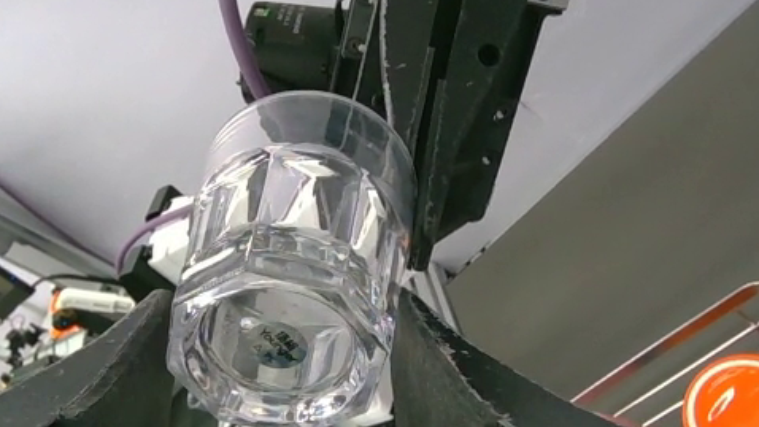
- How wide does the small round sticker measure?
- Looks like 1.1 cm.
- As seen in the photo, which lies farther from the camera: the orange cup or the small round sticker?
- The orange cup is deeper.
